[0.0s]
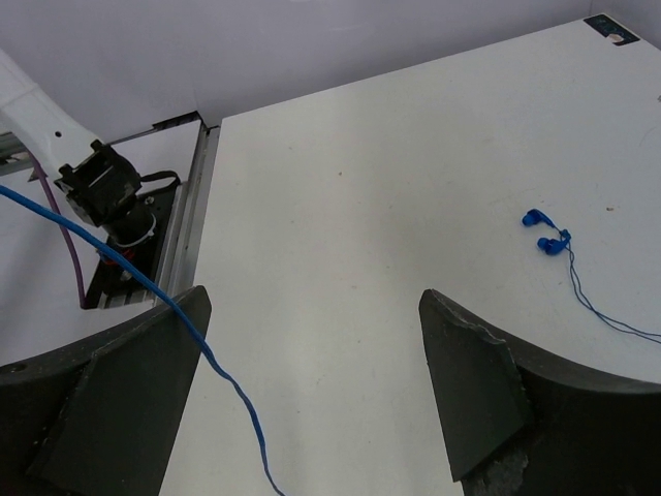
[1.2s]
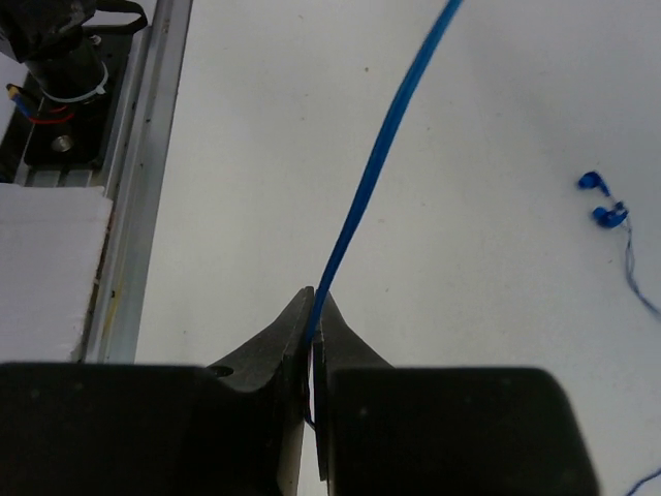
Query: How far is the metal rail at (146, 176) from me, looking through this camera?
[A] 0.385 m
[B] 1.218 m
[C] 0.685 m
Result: A
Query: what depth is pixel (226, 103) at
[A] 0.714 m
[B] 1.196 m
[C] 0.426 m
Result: C
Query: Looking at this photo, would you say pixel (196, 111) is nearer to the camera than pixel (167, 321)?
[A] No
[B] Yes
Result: A
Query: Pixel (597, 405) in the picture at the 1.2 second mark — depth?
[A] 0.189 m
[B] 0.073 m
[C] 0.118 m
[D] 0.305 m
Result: D
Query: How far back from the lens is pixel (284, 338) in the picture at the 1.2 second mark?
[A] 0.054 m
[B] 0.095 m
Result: B
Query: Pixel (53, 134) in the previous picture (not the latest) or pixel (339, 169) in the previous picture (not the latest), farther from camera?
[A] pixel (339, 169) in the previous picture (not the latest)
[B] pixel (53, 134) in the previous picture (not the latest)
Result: A
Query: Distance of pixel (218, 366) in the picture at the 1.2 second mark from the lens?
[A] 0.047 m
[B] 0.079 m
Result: B
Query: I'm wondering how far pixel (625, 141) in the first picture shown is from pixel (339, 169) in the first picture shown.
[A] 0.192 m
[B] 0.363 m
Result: B
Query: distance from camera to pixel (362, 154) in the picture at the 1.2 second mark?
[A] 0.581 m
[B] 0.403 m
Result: B
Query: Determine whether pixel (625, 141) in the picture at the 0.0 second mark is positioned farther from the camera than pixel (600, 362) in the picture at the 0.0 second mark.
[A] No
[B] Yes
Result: B
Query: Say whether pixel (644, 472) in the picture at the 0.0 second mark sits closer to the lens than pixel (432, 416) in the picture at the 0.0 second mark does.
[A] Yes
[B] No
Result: A
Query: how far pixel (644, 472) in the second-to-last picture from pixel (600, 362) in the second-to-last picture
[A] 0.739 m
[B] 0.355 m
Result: B
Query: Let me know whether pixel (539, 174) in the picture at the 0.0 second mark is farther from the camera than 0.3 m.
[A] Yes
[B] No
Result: A
